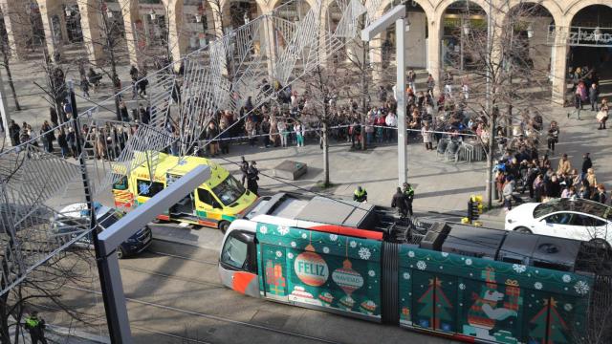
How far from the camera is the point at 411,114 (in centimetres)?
2992

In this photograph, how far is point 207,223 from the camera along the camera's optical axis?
2278 cm

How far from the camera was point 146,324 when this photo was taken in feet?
59.8

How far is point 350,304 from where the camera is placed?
57.7 ft

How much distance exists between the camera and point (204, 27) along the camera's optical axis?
44.0 m

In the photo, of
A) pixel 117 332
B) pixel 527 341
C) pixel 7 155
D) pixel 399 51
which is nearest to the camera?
pixel 7 155

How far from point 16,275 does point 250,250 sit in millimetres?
7786

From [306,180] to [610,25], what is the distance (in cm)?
1730

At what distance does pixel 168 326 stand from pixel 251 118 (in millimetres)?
13684

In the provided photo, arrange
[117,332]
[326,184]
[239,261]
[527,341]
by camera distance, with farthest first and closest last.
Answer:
[326,184]
[239,261]
[527,341]
[117,332]

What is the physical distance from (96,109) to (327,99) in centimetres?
1429

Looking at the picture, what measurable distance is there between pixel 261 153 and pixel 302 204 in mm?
10932

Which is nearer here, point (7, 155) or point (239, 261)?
point (7, 155)

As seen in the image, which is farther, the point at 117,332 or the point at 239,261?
the point at 239,261

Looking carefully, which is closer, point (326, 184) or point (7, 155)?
point (7, 155)

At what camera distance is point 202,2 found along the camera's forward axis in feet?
142

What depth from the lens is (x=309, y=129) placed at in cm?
2856

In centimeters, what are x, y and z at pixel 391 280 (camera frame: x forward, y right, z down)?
(1689, 193, 245)

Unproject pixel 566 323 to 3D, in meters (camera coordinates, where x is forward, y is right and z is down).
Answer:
(15.23, 5.31, 3.09)

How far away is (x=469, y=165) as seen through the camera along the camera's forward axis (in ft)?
88.5

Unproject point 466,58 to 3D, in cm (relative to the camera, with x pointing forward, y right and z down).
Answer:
(3600, 772, -546)

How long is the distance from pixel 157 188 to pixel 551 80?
18.8 m

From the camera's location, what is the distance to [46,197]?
11.4 metres
